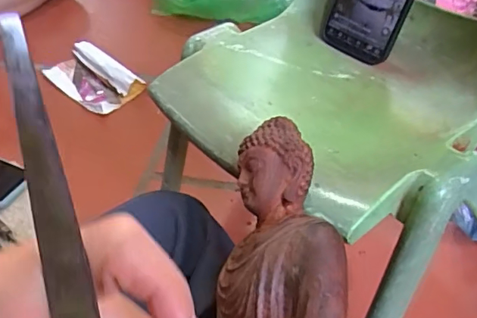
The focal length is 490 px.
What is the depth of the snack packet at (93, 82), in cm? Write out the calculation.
Endpoints: (74, 43), (140, 93)
True size ≈ 15.7 cm
Apparent size = √((140 - 74)² + (93 - 43)²) = 83 px
Distance from the camera = focal length × true size / apparent size = 490 × 15.7 / 83 = 92.7 cm
